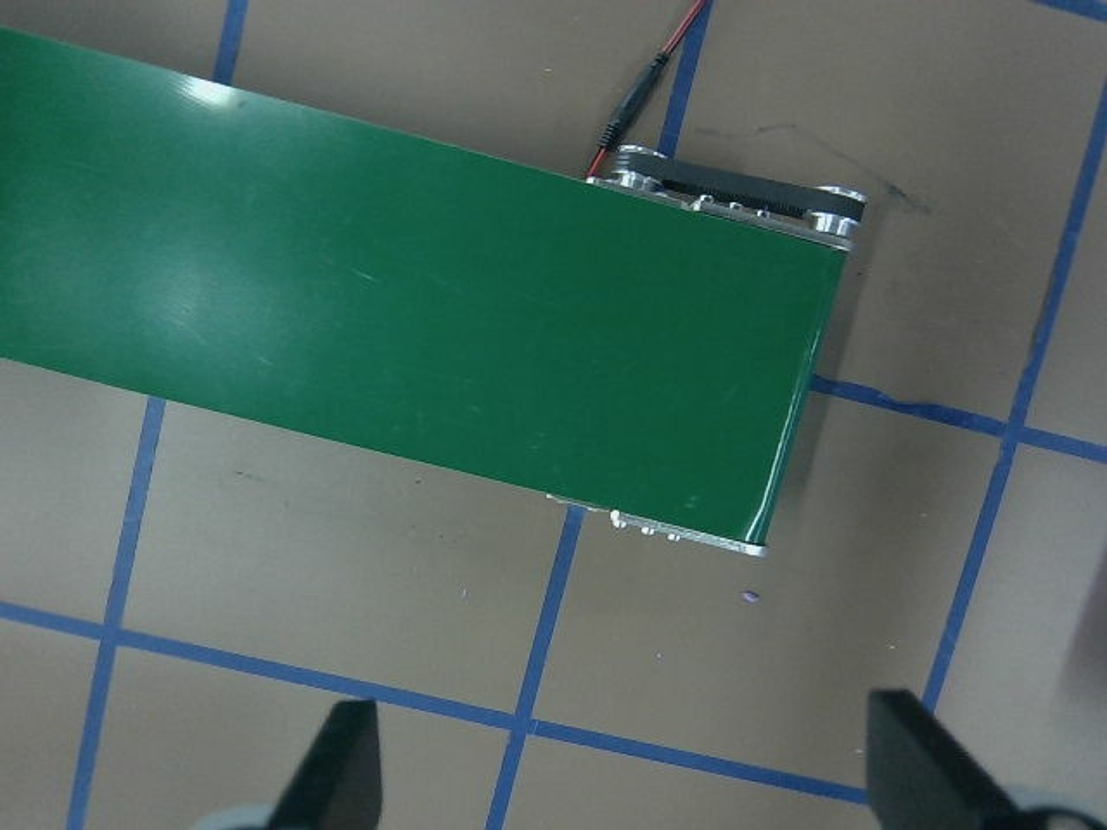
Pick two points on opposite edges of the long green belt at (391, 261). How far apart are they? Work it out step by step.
Physical span ≈ 14.5 cm
Edges: (344, 442), (423, 140)
Span in the image = √((423 - 344)² + (442 - 140)²) = 312 px
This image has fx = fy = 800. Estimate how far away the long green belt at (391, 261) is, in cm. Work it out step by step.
Distance = focal length · physical span / span in the image = 800 · 14.5 / 312 = 37.2 cm
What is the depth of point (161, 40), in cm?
42.5
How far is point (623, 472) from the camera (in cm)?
38.7
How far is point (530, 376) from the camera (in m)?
0.38
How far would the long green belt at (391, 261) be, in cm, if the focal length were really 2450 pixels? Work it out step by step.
Distance = focal length · physical span / span in the image = 2450 · 14.5 / 312 = 113.9 cm
